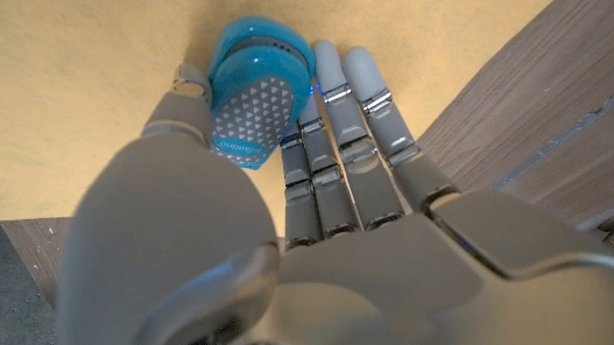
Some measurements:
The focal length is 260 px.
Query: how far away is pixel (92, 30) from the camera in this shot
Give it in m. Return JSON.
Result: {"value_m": 0.118}
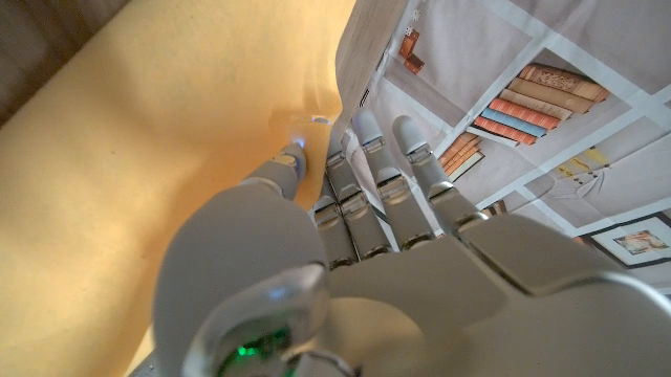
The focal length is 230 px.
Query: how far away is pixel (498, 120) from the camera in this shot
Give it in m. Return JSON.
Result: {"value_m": 0.433}
